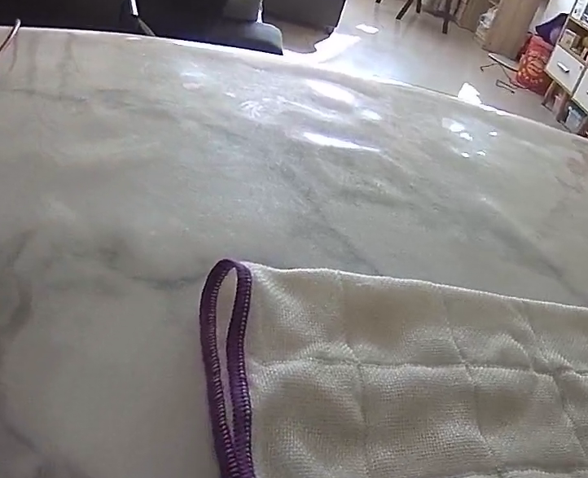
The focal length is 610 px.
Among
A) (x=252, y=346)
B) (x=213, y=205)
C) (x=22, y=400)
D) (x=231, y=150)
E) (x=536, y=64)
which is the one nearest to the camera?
(x=22, y=400)

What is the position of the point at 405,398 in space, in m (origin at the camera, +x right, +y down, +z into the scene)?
(0.041, 0.057, 0.210)

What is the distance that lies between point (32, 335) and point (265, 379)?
8.6 centimetres

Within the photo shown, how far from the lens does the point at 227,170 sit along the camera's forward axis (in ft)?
1.068

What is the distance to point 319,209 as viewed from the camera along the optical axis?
1.037 feet

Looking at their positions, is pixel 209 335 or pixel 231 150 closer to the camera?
pixel 209 335

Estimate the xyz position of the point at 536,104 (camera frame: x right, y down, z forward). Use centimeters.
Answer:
(148.2, -88.9, 350.7)

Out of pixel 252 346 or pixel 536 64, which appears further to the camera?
pixel 536 64

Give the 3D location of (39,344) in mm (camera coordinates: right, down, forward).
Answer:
(-91, 34, 200)

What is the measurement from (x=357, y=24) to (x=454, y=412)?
12.748ft

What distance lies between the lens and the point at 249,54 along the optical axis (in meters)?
0.491

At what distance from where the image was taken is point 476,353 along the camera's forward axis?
0.239 metres

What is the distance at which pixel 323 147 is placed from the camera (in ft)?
1.240

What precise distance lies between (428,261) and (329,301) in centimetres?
8.7

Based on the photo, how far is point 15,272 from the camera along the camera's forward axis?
22.6 cm

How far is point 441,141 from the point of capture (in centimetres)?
43.9

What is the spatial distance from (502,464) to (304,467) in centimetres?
7.4

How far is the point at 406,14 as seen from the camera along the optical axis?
446.5 centimetres

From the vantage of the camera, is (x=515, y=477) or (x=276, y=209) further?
(x=276, y=209)

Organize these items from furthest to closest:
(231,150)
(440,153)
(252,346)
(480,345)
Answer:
(440,153) → (231,150) → (480,345) → (252,346)

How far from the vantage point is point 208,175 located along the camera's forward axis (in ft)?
1.041

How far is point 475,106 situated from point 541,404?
36.7 cm

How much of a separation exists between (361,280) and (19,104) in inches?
9.38
